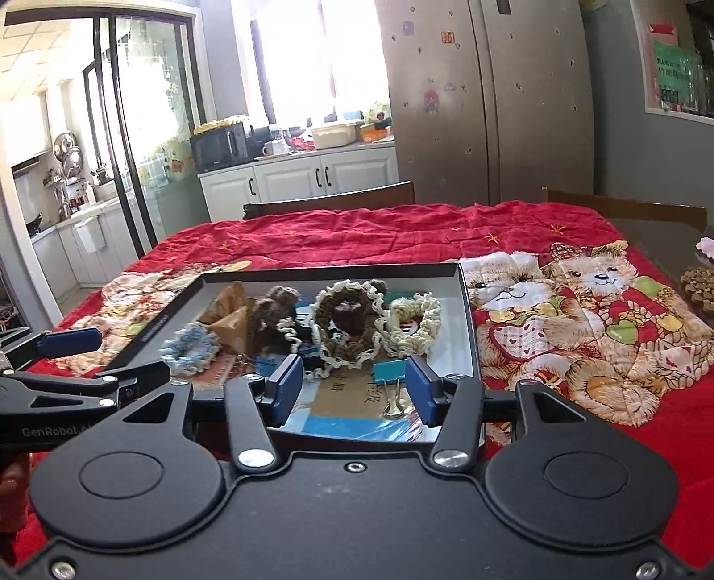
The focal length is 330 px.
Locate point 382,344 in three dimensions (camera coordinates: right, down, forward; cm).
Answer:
(2.3, 5.4, 28.1)

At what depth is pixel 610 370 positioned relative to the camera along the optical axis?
20.7cm

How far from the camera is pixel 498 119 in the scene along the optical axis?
1168 millimetres

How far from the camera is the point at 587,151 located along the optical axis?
3.638 feet

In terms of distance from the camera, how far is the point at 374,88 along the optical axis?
1.927 m

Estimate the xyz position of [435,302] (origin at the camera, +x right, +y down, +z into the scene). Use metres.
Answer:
(0.070, 0.018, 0.284)

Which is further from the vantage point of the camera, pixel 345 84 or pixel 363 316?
pixel 345 84

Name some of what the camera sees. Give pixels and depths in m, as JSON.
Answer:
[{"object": "red quilted cover", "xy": [357, 232], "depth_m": 0.538}, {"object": "teal binder clip", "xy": [387, 372], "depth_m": 0.247}]

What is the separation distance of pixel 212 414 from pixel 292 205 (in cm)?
82.0

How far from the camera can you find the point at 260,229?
65.5 centimetres

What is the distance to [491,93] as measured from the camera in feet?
3.679

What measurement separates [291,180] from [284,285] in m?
1.653

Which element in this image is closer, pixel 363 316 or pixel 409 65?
pixel 363 316

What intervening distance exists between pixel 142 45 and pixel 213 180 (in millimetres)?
1207

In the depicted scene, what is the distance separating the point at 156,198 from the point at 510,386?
2.257 meters

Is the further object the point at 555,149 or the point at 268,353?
the point at 555,149

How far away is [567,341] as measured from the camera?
0.825ft

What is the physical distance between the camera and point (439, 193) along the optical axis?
138.6 cm
